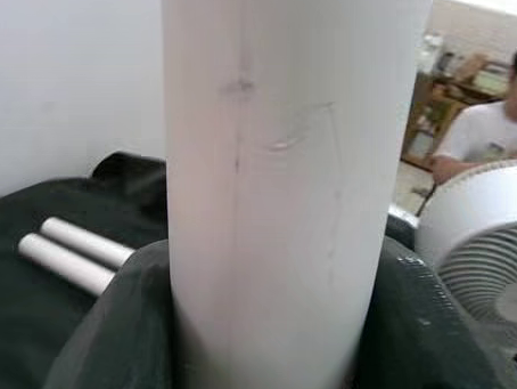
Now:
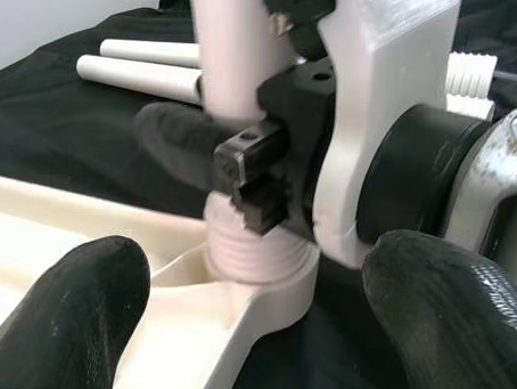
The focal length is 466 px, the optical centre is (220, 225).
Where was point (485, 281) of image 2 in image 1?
on the gripper
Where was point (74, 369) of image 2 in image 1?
on the gripper
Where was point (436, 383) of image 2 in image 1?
on the gripper
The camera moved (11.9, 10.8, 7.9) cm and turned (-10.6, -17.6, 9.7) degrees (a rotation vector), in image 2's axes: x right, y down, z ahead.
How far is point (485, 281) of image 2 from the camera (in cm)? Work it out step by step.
Match in image 1: it moves with the camera, so can't triangulate
Depth by eye ~ 6.8 cm
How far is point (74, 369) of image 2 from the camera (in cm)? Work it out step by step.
Match in image 1: it moves with the camera, so can't triangulate
Depth by eye ~ 6.3 cm
